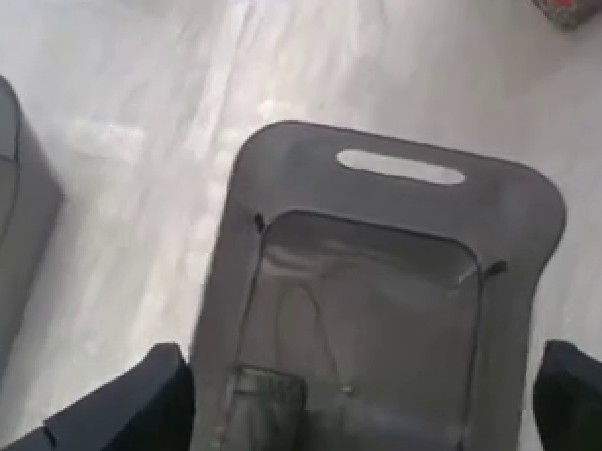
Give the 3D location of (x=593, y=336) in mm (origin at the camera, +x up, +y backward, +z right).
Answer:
(-58, -329, 154)

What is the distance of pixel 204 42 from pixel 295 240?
5.12 inches

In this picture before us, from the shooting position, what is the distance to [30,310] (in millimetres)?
322

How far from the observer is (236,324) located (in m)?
0.321

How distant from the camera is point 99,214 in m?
0.340

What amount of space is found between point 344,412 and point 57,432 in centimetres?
25.4

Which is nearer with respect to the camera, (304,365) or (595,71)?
(304,365)

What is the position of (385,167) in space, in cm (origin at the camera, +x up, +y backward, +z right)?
(2.5, -28.7, 3.8)

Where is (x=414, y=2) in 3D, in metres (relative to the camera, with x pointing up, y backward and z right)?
(0.133, -0.388, 0.068)

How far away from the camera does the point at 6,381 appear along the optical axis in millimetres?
311

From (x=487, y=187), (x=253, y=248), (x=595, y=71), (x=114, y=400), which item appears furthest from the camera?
(x=595, y=71)

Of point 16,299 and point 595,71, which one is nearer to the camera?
point 16,299

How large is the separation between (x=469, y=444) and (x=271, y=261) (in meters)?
0.136

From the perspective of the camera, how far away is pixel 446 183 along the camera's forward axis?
0.953 feet

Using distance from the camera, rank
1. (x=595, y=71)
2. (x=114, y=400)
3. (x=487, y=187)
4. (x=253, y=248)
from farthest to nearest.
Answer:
(x=595, y=71) → (x=253, y=248) → (x=487, y=187) → (x=114, y=400)

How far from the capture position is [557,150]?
14.24 inches

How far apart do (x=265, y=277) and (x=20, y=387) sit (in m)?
0.134

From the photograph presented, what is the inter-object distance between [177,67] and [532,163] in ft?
0.683

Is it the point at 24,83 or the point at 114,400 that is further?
the point at 24,83

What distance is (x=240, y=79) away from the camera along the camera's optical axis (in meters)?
0.368

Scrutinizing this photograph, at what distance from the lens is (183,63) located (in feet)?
1.212

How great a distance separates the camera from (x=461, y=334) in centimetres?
32.5

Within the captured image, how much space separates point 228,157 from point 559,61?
0.204m
